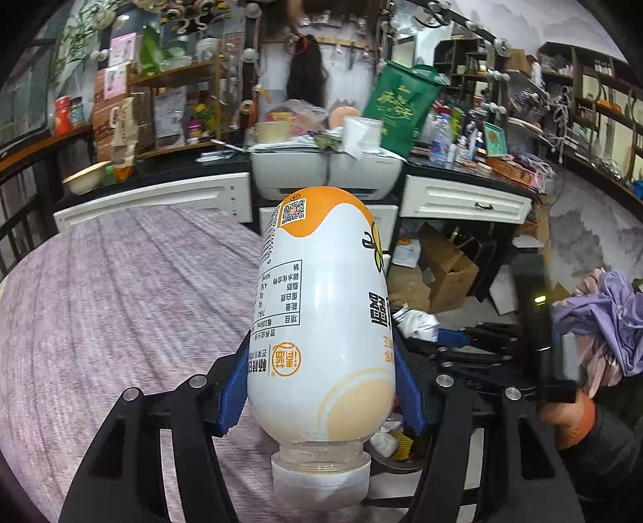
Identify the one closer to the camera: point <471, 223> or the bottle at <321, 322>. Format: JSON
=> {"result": "bottle at <321, 322>"}
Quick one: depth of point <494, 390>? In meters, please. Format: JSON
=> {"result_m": 0.120}
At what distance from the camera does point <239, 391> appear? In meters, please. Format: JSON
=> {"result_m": 0.078}
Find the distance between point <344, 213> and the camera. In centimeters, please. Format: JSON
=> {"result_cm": 10.5}
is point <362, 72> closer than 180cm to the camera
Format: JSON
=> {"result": true}
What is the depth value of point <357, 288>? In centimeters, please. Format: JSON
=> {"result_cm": 8.9}
